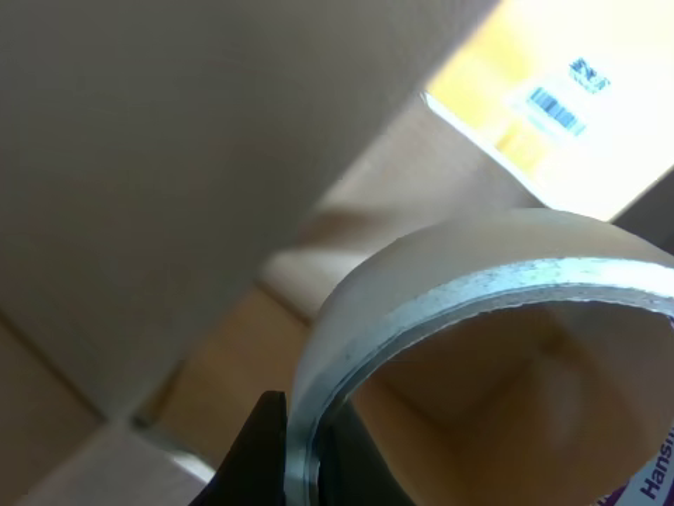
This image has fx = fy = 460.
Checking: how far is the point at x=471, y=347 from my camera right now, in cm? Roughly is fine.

20 centimetres

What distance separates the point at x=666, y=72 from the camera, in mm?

145 millimetres

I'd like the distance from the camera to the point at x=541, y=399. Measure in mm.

200 millimetres

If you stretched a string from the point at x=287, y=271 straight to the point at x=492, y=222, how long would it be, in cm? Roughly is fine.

11 centimetres

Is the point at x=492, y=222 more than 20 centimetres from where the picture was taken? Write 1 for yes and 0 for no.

0

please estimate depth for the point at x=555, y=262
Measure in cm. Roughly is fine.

7 centimetres

